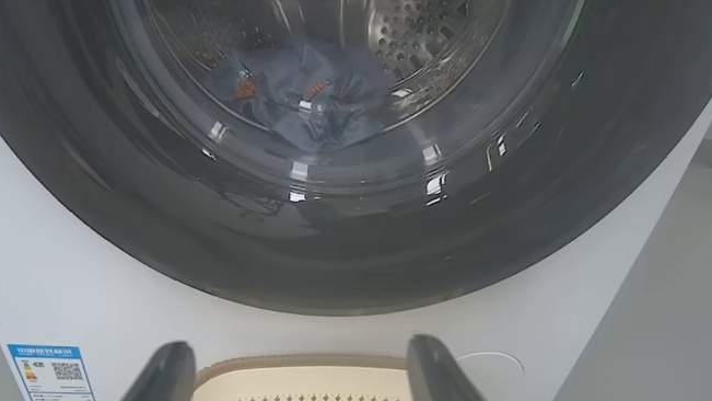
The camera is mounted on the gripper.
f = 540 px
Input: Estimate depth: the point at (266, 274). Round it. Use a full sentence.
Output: The camera is separated from the point at (266, 274) by 15 inches.
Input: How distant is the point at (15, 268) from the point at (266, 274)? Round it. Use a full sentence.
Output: The point at (266, 274) and the point at (15, 268) are 8 inches apart.
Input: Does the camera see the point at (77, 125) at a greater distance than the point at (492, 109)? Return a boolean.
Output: false
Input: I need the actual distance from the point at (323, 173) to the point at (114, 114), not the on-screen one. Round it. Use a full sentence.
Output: From the point at (323, 173) to the point at (114, 114) it is 6 inches.
